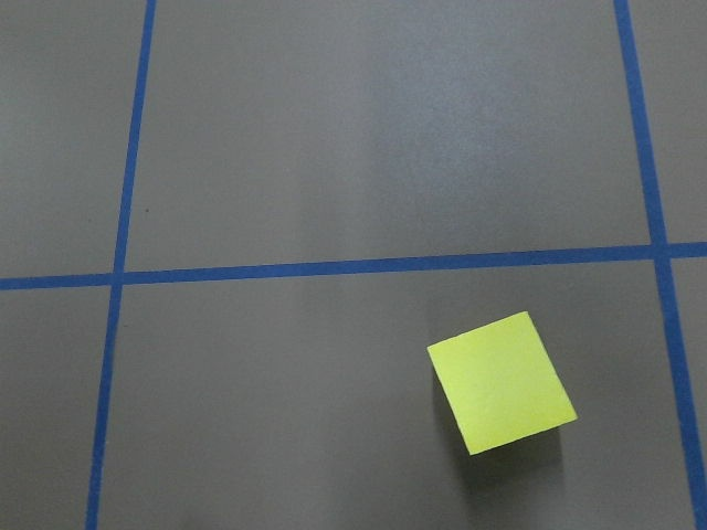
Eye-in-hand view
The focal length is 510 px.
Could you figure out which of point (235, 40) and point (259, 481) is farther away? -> Point (235, 40)
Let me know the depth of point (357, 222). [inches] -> Around 15.0 in
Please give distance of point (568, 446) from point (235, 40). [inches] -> Around 16.1 in
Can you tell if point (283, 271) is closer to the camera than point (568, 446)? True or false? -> False
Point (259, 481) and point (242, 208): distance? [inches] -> Around 8.0 in
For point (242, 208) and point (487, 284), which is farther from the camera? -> Point (242, 208)
